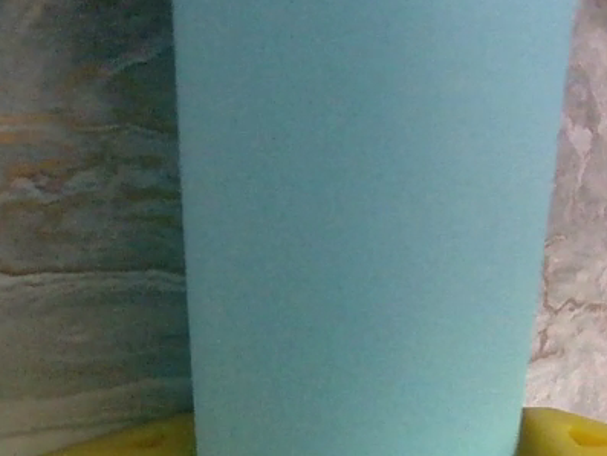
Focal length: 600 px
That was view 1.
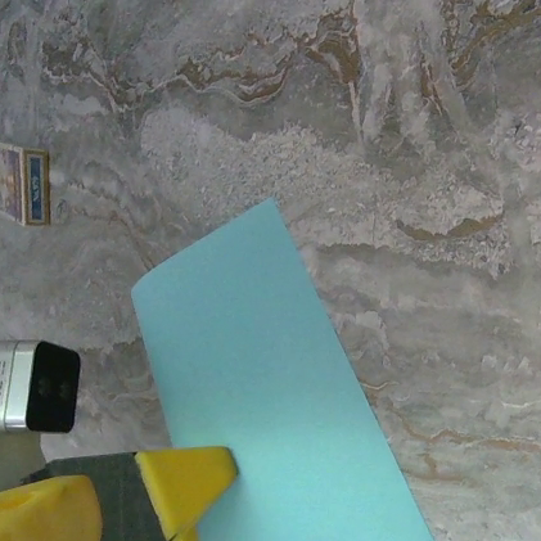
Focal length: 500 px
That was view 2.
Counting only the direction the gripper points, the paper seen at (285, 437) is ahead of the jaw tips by 115 millimetres.
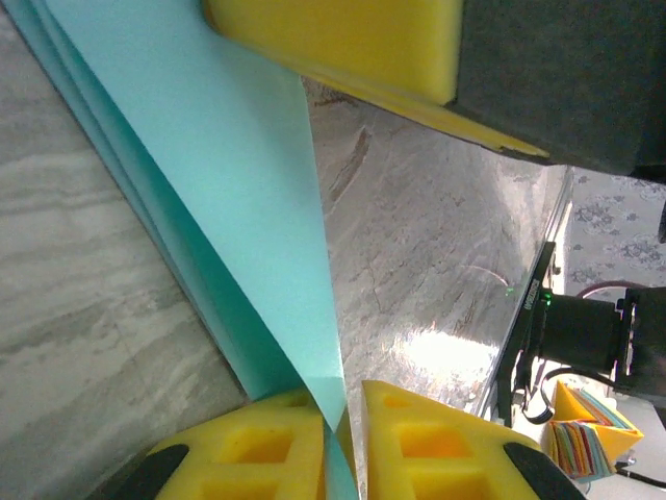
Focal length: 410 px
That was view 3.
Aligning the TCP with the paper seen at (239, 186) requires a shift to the left.
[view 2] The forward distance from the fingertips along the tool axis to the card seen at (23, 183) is 322 millimetres.
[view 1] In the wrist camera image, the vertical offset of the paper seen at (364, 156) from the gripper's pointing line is 53 millimetres up.
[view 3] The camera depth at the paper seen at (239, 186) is 73 millimetres.
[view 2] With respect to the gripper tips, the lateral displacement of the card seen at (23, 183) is 244 millimetres left.
